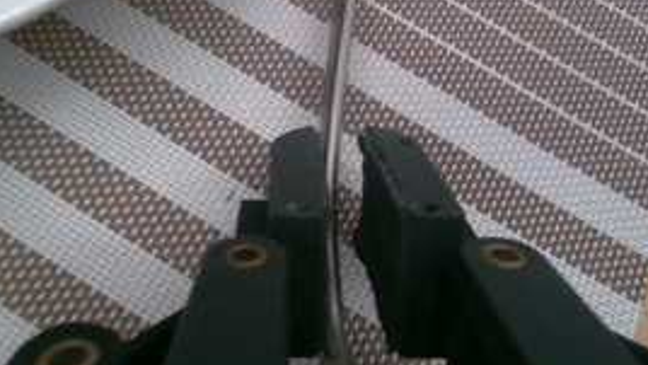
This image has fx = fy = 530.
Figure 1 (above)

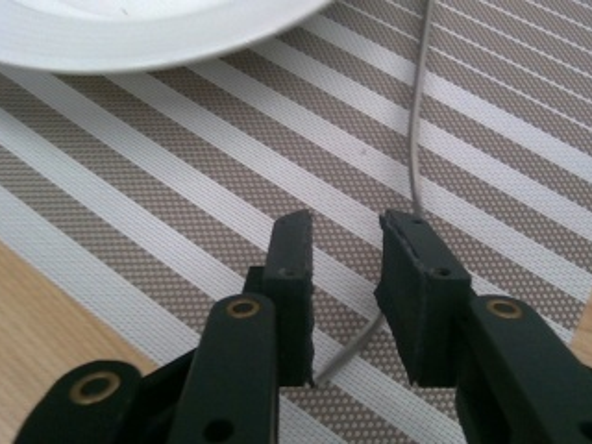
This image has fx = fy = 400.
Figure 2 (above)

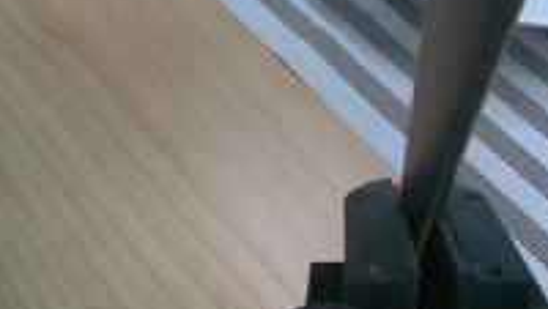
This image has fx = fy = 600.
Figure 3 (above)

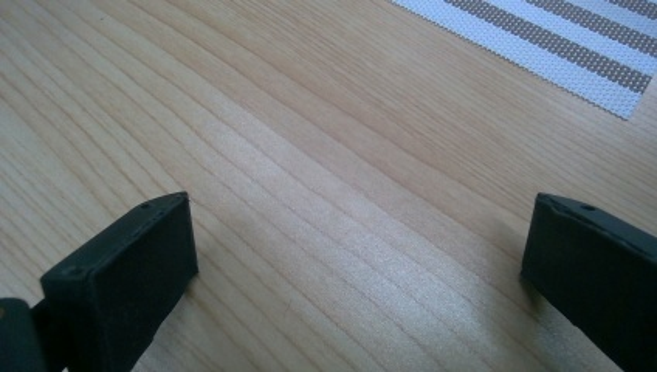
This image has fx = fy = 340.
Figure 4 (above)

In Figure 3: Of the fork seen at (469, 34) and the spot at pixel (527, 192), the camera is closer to the fork seen at (469, 34).
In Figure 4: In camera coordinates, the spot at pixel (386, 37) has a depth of 5 inches.
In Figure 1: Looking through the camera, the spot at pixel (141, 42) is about 5 inches away.
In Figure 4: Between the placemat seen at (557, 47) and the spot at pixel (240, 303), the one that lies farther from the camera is the placemat seen at (557, 47).
